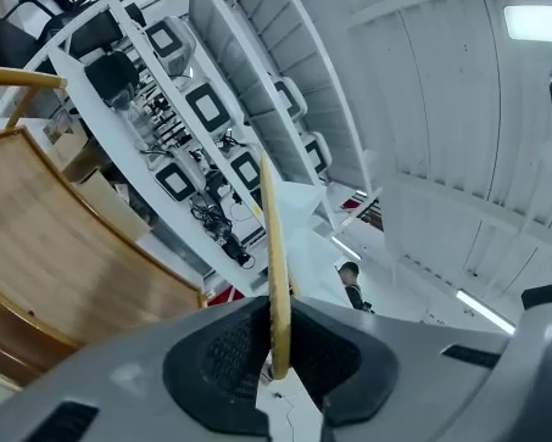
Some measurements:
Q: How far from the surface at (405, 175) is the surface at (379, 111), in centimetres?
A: approximately 93 cm
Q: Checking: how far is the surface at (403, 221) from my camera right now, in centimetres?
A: approximately 281 cm
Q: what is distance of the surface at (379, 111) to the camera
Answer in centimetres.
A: approximately 175 cm
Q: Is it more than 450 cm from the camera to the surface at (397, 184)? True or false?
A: false
